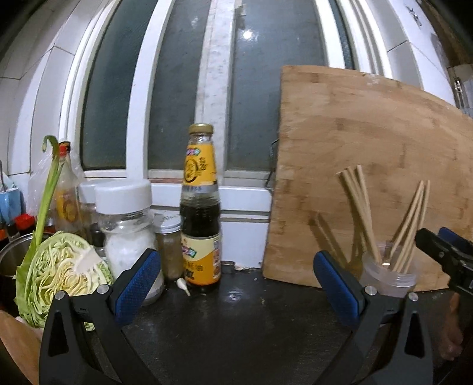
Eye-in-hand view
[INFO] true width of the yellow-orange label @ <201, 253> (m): 0.05
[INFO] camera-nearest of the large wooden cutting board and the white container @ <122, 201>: white container
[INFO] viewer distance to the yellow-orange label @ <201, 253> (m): 0.24
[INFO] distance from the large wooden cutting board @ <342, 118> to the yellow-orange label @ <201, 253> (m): 0.30
